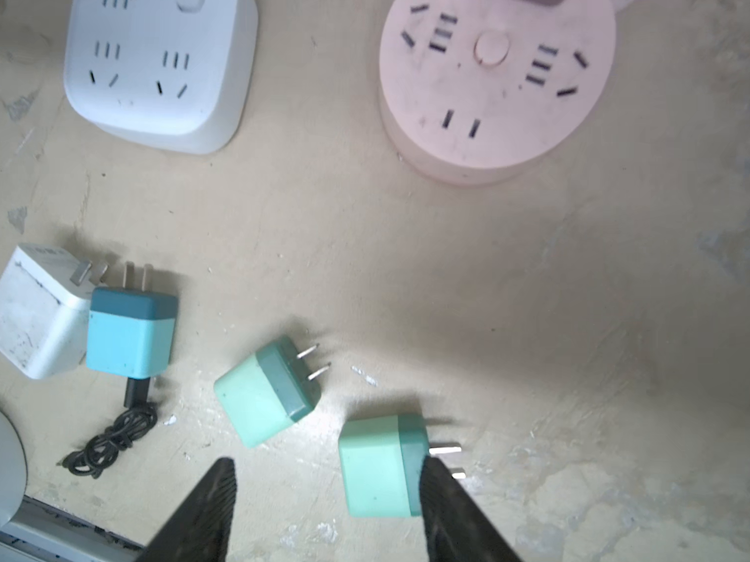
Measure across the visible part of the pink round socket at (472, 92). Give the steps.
Real span ≈ 9.4 cm
Opposite edges: (380, 92), (601, 92)
Span in pixels = 601 - 380 = 221 px
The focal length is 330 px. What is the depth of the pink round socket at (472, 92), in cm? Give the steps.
Distance from the camera = focal length × real span / span in pixels = 330 × 9.4 / 221 = 14.0 cm
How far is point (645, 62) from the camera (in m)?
0.165
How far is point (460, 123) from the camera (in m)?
0.153
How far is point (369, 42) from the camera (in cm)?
18.7
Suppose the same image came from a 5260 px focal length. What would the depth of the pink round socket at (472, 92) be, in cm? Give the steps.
Distance from the camera = focal length × real span / span in pixels = 5260 × 9.4 / 221 = 223.7 cm
